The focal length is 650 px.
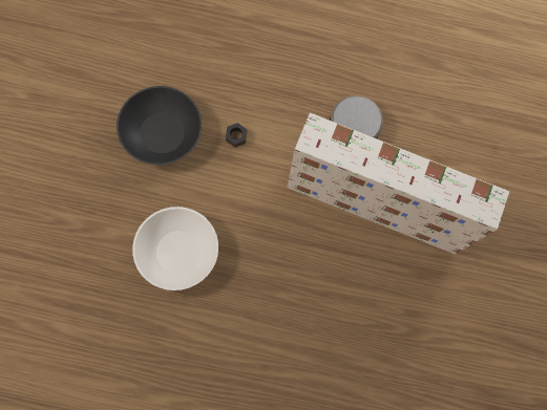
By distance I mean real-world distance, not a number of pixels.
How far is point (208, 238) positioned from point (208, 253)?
22mm

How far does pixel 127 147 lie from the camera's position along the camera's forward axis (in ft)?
3.344

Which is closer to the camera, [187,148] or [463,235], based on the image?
[463,235]

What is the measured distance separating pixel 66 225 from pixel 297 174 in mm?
368

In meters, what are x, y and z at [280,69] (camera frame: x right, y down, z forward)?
(0.013, -0.227, 1.095)

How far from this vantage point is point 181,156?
1.013 meters

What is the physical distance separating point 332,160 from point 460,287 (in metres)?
0.326

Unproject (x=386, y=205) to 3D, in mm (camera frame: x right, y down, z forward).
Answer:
(163, 0, 928)

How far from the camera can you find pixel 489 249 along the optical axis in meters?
1.029

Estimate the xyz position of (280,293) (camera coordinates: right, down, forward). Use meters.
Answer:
(0.012, 0.136, 1.001)

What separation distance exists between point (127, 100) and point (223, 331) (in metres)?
0.391

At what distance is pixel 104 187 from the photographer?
103.4cm

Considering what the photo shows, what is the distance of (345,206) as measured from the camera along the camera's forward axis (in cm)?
101.1

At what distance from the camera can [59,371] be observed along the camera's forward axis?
0.962 metres

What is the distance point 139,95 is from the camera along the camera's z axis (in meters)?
1.039

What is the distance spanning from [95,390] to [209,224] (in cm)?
29.4

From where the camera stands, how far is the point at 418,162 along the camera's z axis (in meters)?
0.863

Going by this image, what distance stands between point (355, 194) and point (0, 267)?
545 mm

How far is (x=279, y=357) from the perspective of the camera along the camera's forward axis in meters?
0.977
